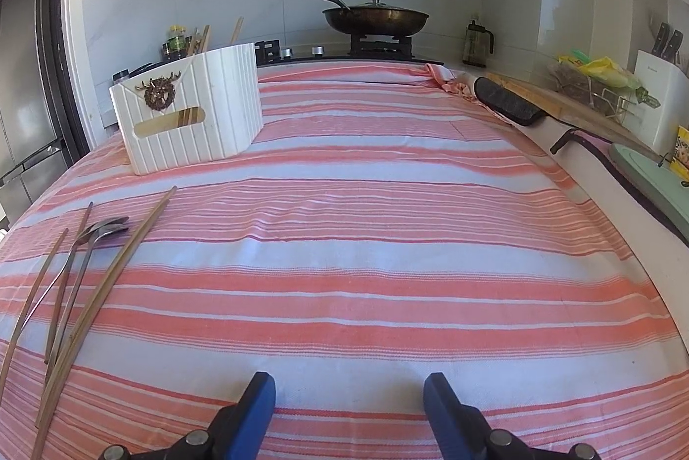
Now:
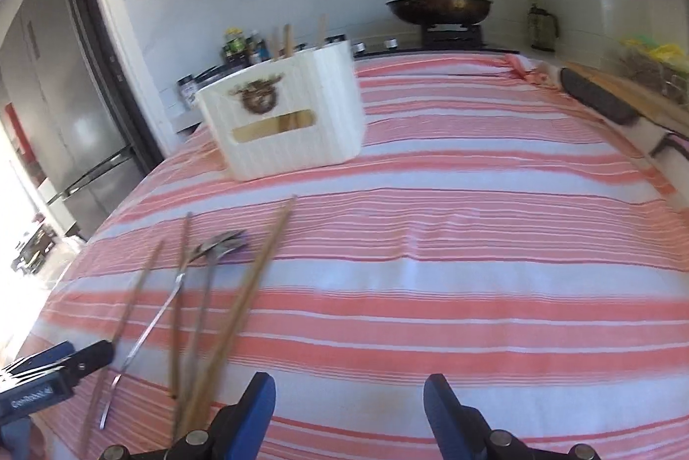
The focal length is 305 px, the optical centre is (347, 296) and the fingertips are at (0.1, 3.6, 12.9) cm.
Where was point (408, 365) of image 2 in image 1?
[228, 332]
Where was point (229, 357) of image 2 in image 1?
[90, 326]
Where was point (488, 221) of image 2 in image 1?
[343, 206]
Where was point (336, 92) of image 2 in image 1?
[227, 91]
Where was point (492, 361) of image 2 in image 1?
[310, 331]
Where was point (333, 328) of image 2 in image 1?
[171, 299]
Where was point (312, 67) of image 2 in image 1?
[206, 66]
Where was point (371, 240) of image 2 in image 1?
[226, 224]
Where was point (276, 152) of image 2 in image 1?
[171, 146]
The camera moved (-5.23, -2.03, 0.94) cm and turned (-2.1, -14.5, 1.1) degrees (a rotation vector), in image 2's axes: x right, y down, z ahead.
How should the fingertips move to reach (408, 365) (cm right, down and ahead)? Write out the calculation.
In image 1: (228, 332)
Lens distortion: too large to triangulate
Depth ≈ 14.5 cm
Right of the camera ≈ 3.0 cm
Down from the camera ≈ 3.4 cm
Offset = (right, down, depth) − fingertips = (3.0, 3.4, 14.5) − (0.1, 3.6, 12.9) = (2.9, -0.2, 1.6) cm
Would the fingertips close on that exact spot? no
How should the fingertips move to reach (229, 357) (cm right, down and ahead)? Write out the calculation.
In image 1: (90, 326)
Lens distortion: too large to triangulate
Depth ≈ 17.0 cm
Right of the camera ≈ -7.1 cm
Down from the camera ≈ 3.6 cm
Offset = (right, down, depth) − fingertips = (-7.1, 3.6, 17.0) − (0.1, 3.6, 12.9) = (-7.2, 0.0, 4.1) cm
Would the fingertips close on that exact spot? no
